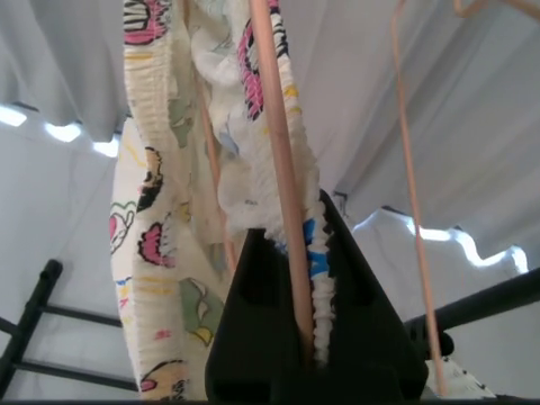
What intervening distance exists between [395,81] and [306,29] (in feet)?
0.836

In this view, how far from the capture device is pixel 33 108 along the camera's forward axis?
1.276 m

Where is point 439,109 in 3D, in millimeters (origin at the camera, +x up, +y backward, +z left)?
(232, -920, -421)

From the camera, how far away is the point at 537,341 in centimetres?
125.5

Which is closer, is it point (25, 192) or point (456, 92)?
point (456, 92)

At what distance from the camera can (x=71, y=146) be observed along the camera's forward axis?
126.0cm

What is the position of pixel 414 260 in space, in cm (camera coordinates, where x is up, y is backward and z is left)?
(-20.4, -130.1, -50.8)

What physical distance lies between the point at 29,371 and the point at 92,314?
0.647ft

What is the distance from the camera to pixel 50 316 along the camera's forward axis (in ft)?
3.274

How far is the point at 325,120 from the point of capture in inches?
44.47

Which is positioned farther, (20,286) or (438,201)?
(438,201)

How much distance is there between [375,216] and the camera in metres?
1.353

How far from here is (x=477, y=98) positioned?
0.882 metres

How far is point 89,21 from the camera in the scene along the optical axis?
3.194ft

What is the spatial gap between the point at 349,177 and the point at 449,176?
30.1 cm

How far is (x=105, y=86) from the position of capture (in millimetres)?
1140

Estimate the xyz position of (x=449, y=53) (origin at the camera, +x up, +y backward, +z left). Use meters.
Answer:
(0.332, -0.821, -0.399)

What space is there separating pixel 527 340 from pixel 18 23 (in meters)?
1.843

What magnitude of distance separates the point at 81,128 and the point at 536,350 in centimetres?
174.3

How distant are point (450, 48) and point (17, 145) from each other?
133.2cm

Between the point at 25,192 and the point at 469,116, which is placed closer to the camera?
the point at 469,116
